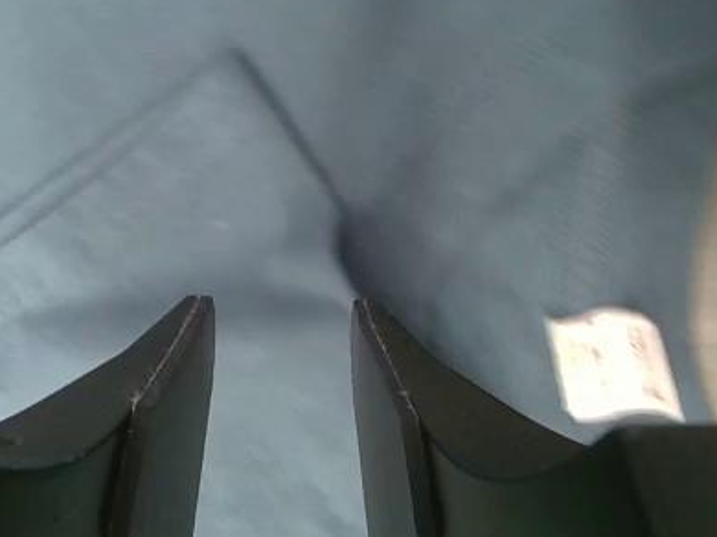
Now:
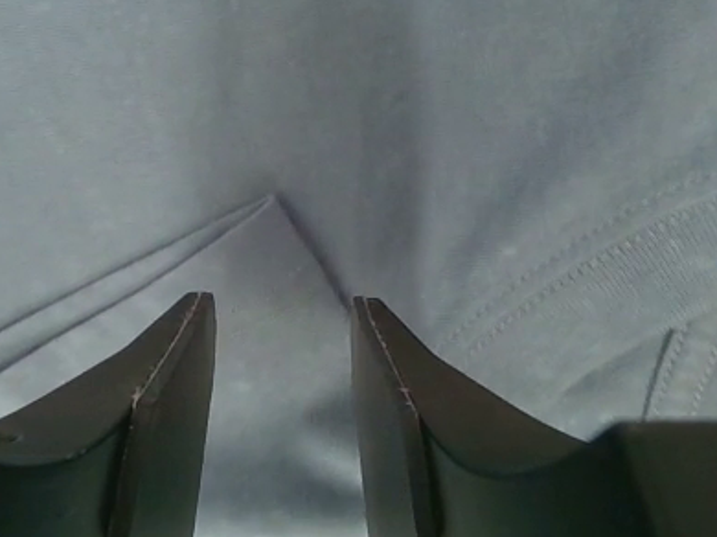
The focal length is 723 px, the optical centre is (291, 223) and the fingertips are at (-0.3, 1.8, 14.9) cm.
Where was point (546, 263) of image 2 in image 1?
[464, 90]
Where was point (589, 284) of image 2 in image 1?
[497, 103]
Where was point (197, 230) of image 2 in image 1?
[159, 103]
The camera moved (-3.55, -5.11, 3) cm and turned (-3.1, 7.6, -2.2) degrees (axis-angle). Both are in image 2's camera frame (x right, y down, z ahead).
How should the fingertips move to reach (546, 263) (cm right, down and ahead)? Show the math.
In image 1: (464, 90)
Lens distortion: small
Without the rotation = (464, 90) rotated by (3.1, -7.6, 2.2) degrees = (372, 57)
Parallax in y = 57 - 263 = -206 px
Pixels from centre = 57 - 223 = -166 px
Depth = (focal length × move down - pixels from centre × move ahead) / parallax = (723 × (-5.11) - (-166) × 3) / (-206) = (-3694.53 - (-498)) / (-206) = -3196.53 / (-206) = 15.5 cm
Right of the camera = (x - centre x) × depth / focal length = (546 - 291) × 15.5 / 723 = 5.5 cm
Down from the camera = (y - centre y) × depth / focal length = (263 - 223) × 15.5 / 723 = 0.9 cm
From the fingertips = (right, down, depth) - fingertips = (5.5, 0.9, 15.5) - (-0.3, 1.8, 14.9) = (5.8, -0.9, 0.6) cm
Between the fingers? no
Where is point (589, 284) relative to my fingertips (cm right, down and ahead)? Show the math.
In image 1: (497, 103)
Lens distortion: small
Without the rotation = (497, 103) rotated by (3.1, -7.6, 2.2) degrees = (403, 72)
Parallax in y = 72 - 284 = -212 px
Pixels from centre = 72 - 223 = -151 px
Depth = (focal length × move down - pixels from centre × move ahead) / parallax = (723 × (-5.11) - (-151) × 3) / (-212) = (-3694.53 - (-453)) / (-212) = -3241.53 / (-212) = 15.3 cm
Right of the camera = (x - centre x) × depth / focal length = (589 - 291) × 15.3 / 723 = 6.3 cm
Down from the camera = (y - centre y) × depth / focal length = (284 - 223) × 15.3 / 723 = 1.3 cm
From the fingertips = (right, down, depth) - fingertips = (6.3, 1.3, 15.3) - (-0.3, 1.8, 14.9) = (6.6, -0.5, 0.4) cm
Between the fingers? no
